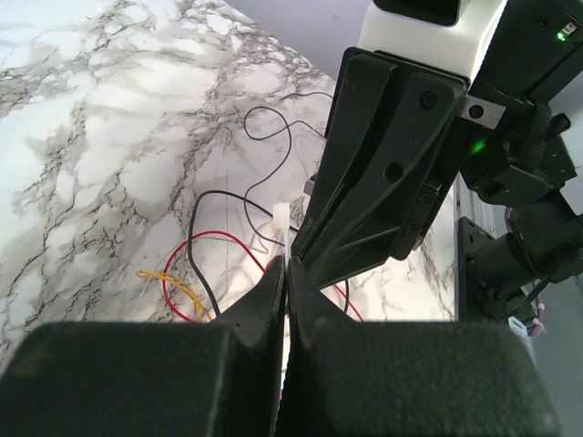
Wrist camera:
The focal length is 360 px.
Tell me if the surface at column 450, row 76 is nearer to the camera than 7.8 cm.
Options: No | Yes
No
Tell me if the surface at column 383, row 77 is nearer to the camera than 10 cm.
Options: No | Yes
No
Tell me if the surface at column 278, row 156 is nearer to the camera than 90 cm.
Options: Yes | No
Yes
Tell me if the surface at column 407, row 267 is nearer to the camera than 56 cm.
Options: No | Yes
Yes
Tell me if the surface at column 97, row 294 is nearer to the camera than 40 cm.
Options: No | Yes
Yes
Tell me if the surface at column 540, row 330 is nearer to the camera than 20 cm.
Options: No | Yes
No
